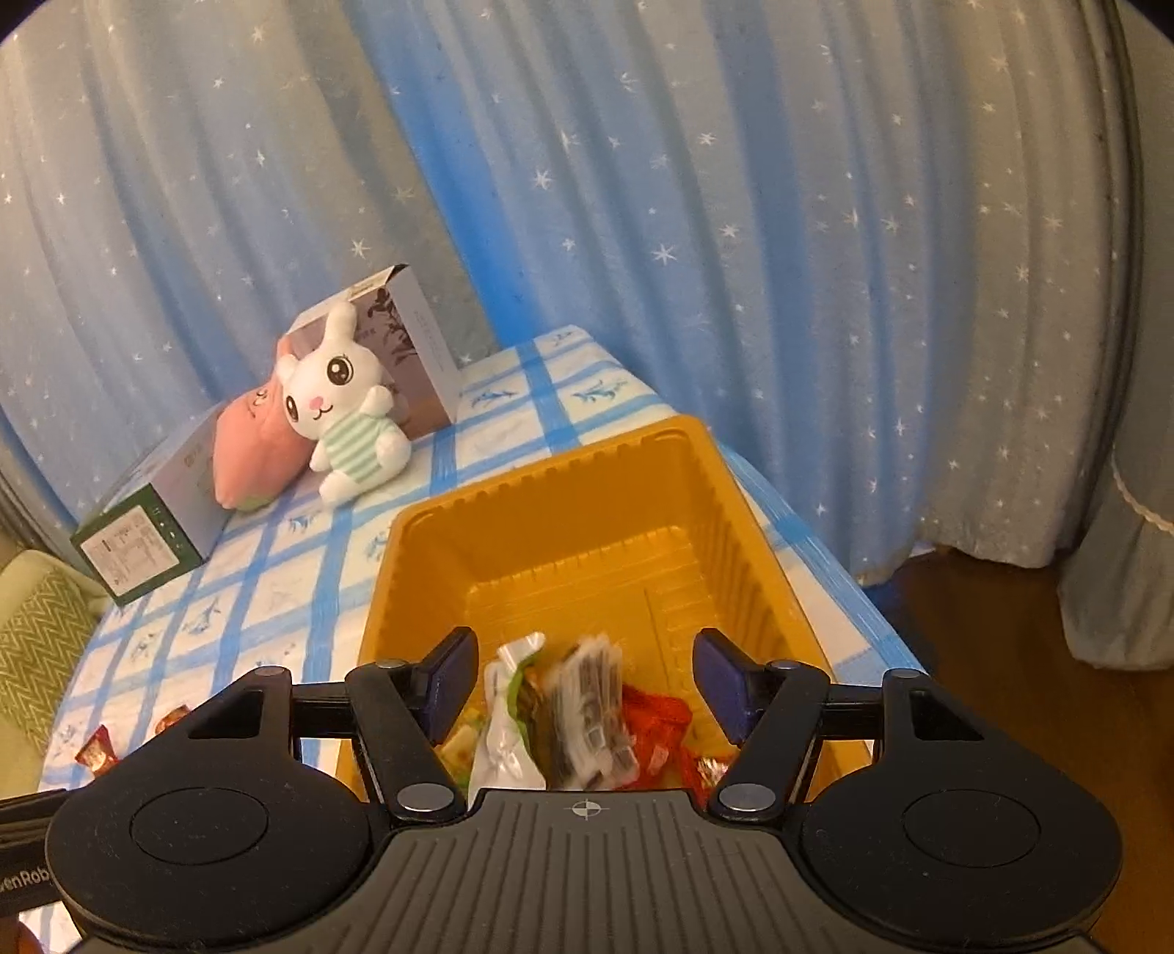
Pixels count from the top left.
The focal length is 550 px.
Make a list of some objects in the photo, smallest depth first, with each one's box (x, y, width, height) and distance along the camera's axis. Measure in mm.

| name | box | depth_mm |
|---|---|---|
| red snack package | [678, 749, 55, 60] | 218 |
| clear plastic package | [544, 636, 95, 154] | 218 |
| red snack package | [622, 684, 70, 105] | 231 |
| white green snack bag | [468, 633, 79, 171] | 241 |
| yellow plastic bin | [359, 416, 472, 340] | 372 |
| white bunny plush toy | [275, 302, 136, 205] | 499 |
| green white box | [71, 405, 159, 201] | 528 |
| brown cardboard box | [288, 265, 173, 174] | 543 |
| pink plush toy | [213, 338, 102, 173] | 581 |
| blue star curtain | [0, 0, 1130, 576] | 685 |

